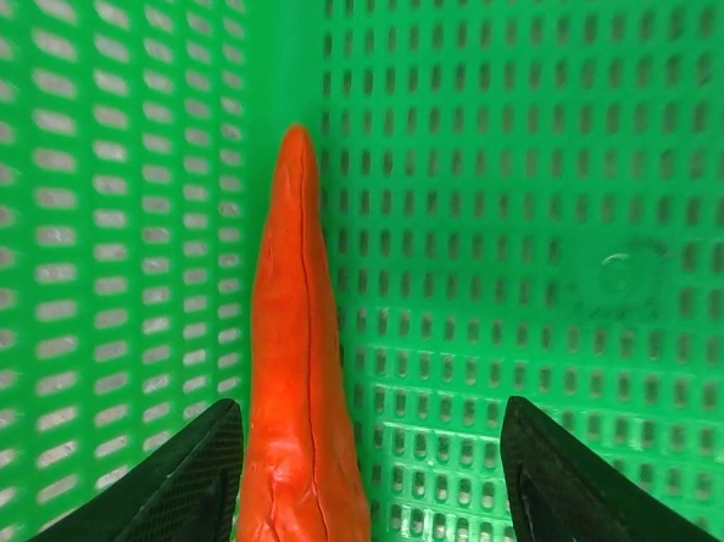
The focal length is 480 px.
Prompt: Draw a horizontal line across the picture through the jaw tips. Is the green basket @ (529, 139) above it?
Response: Yes.

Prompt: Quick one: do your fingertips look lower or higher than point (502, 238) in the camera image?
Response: In the camera image, the fingertips appear lower than point (502, 238).

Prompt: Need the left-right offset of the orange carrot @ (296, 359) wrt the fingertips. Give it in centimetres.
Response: Something like 1.9 centimetres to the left.

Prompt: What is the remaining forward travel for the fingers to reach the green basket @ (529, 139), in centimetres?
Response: 6.0 centimetres more.

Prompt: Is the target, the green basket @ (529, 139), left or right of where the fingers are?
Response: I'm going with right.

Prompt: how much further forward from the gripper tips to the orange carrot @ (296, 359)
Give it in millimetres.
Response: Estimated 29 millimetres.

